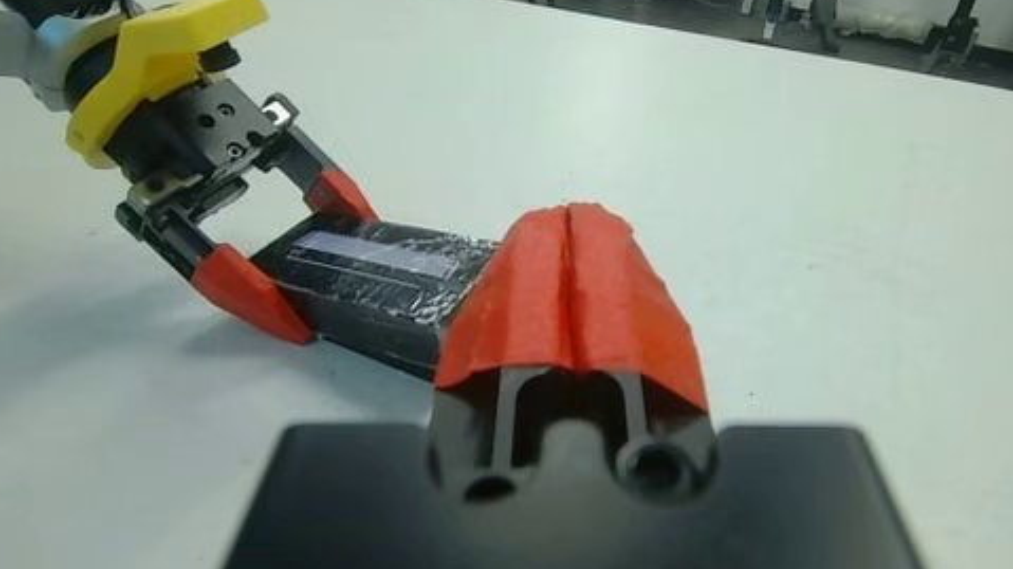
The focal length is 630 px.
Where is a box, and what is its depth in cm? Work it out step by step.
Pixel: (379, 286)
Edge pixels: (338, 343), (388, 222)
Span in the image = sqrt((388 - 338)^2 + (343 - 222)^2) = 131 px
Actual span: about 5.6 cm
Distance = focal length * actual span / span in the image = 630 * 5.6 / 131 = 26.9 cm
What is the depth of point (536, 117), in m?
0.467
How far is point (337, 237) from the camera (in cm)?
28.1
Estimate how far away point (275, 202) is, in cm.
35.7
